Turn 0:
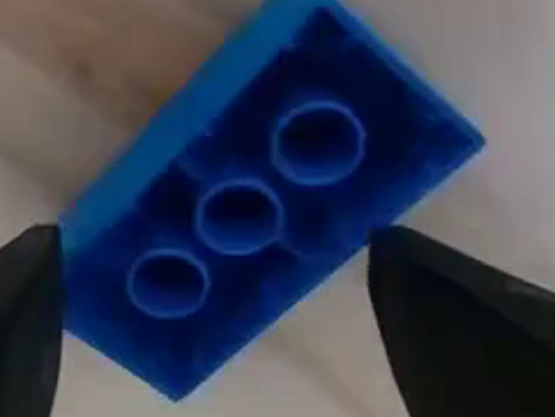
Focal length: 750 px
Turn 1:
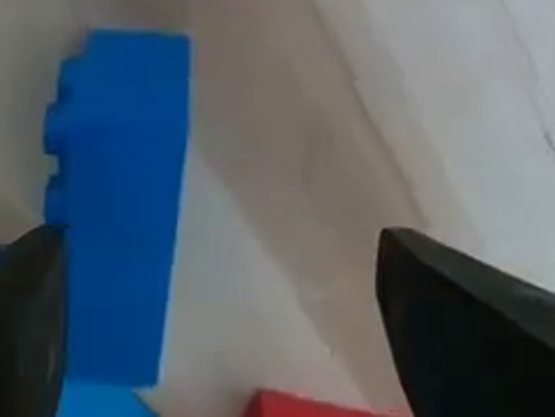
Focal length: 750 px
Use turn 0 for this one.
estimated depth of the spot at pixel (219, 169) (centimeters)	10.7
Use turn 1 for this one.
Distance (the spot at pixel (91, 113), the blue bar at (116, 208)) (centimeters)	1.8
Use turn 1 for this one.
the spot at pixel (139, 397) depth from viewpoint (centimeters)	21.1
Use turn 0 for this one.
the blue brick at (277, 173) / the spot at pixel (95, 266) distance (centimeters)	3.1
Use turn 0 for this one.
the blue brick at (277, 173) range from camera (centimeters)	10.9
